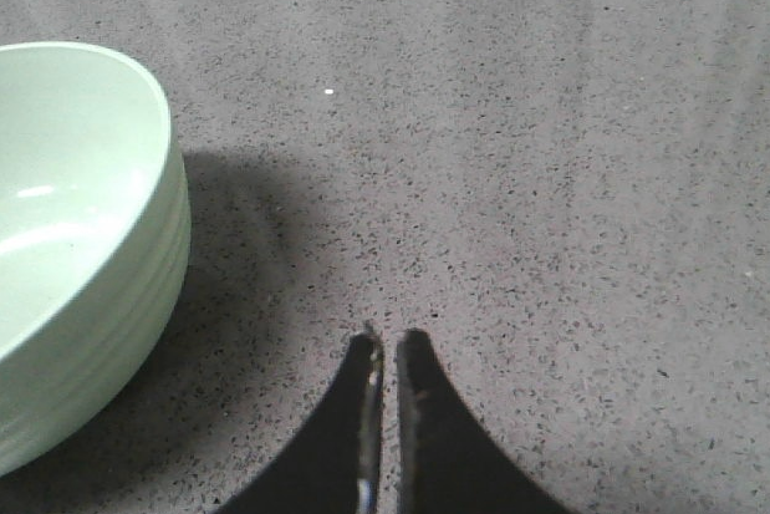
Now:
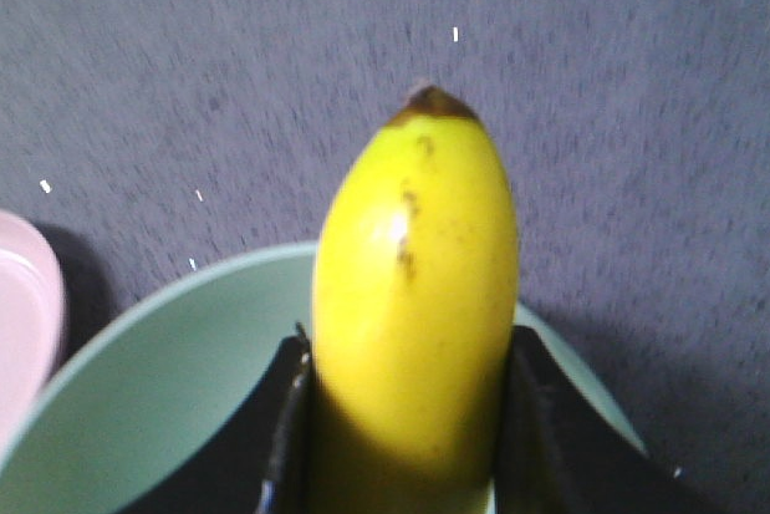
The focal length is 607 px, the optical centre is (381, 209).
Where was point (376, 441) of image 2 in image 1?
moved
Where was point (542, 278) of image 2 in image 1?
[197, 133]
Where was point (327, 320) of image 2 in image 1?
moved
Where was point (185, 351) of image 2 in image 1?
out of view
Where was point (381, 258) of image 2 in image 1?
out of view
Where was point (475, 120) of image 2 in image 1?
out of view
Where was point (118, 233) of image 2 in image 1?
out of view
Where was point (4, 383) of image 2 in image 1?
out of view
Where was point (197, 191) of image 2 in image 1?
out of view
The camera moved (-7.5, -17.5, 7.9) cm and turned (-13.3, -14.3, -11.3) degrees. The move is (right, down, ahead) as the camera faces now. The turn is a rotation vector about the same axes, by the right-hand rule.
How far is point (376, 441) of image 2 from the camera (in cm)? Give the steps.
Match in image 1: it moved, so can't triangulate
Depth: about 9.1 cm
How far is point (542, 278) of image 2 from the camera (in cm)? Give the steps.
Match in image 1: (197, 133)
Lens distortion: small
Without the rotation = (197, 133) rotated by (13.3, 14.3, 11.3) degrees = (380, -32)
Disparity in y = -32 - 278 = -310 px
Pixels from centre = -32 - 209 = -241 px
Depth = (focal length * move down - pixels from centre * move ahead) / disparity = (607 * (-17.5) - (-241) * 7.9) / (-310) = (-10622.5 - (-1903.9)) / (-310) = -8718.6 / (-310) = 28.1 cm
